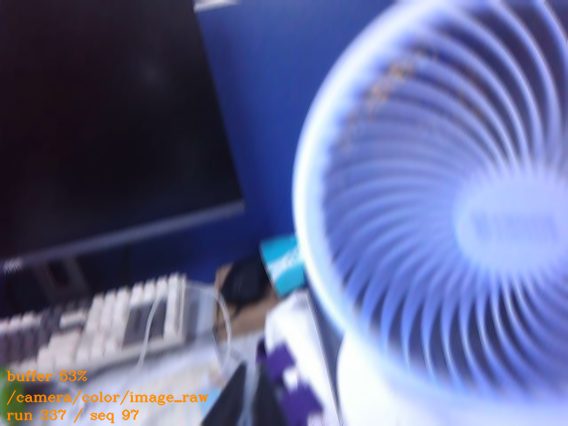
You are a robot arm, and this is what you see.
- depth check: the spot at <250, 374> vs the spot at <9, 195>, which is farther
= spot at <9, 195>
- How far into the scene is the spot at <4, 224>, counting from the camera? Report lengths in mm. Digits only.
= 504
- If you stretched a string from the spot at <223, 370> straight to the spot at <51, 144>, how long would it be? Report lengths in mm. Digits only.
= 347
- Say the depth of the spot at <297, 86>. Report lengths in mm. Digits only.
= 626
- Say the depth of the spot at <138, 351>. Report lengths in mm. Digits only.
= 549
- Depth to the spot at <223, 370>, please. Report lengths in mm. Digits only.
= 517
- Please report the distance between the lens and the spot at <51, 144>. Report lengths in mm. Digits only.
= 483
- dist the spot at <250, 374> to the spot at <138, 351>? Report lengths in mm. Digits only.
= 523
